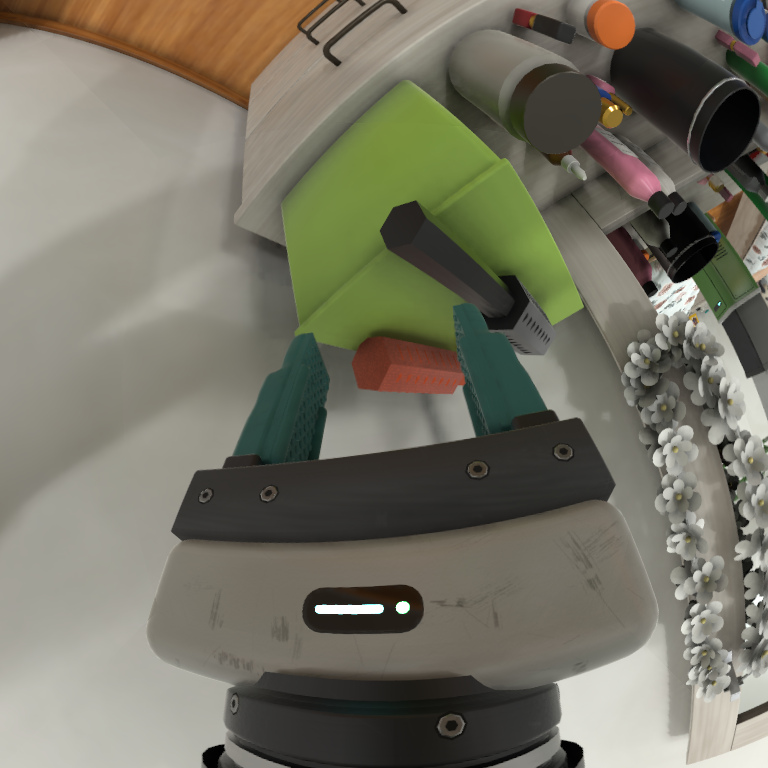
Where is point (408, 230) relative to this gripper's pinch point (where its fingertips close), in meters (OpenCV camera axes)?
(0.010, -0.057, -0.001)

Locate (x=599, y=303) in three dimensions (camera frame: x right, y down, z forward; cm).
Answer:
(29.3, -10.9, 37.8)

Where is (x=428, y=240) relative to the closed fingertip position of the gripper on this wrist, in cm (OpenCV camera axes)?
(2.1, -5.3, 0.2)

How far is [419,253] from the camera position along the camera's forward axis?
159 mm

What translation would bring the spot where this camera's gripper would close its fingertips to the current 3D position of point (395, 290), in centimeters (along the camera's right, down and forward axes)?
(0.7, -5.2, 9.2)

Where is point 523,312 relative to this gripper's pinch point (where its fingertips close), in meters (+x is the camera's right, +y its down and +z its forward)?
(0.107, -0.037, 0.087)

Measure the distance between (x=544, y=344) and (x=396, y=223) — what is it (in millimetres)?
223

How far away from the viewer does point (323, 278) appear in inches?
9.85

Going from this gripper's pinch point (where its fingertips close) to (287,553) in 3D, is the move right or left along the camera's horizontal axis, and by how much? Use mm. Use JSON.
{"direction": "left", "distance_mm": 19}

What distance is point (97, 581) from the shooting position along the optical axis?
143 mm

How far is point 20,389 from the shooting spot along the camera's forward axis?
5.75 inches

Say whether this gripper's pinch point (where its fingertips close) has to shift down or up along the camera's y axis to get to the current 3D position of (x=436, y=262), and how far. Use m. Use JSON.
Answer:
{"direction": "up", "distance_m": 0.046}

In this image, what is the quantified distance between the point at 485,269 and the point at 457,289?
23 mm

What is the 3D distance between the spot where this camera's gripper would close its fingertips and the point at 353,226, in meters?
0.13

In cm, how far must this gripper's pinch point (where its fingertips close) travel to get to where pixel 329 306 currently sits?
10.5

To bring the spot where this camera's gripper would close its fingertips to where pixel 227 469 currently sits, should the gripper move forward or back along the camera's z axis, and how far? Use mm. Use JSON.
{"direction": "back", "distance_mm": 79}

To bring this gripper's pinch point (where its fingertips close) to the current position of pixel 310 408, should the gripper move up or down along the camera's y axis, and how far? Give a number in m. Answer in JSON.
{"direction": "down", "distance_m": 0.028}

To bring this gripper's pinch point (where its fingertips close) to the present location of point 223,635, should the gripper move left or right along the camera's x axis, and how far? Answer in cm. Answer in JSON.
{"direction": "left", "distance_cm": 2.9}

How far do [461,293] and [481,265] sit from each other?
0.078 ft

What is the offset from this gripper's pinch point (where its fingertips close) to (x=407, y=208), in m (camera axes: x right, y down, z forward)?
(0.010, -0.071, 0.001)
